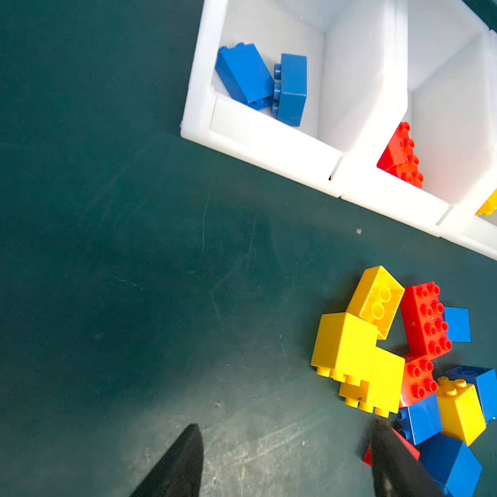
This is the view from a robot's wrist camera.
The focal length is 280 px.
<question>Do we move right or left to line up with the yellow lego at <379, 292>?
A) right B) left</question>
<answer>A) right</answer>
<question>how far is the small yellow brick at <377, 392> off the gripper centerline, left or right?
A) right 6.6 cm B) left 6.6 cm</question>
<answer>A) right 6.6 cm</answer>
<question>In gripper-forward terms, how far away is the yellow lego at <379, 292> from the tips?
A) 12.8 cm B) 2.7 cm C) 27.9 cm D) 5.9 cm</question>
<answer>A) 12.8 cm</answer>
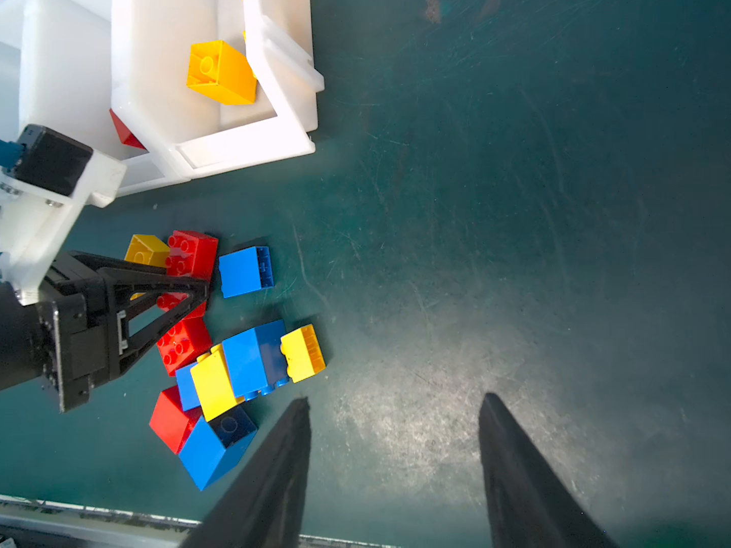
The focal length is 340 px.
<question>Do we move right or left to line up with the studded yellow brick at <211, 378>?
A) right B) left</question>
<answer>B) left</answer>
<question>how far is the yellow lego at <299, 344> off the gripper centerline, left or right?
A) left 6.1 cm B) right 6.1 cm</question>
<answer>A) left 6.1 cm</answer>
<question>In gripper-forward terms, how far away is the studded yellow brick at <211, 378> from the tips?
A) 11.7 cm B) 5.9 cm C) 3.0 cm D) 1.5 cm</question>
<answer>A) 11.7 cm</answer>
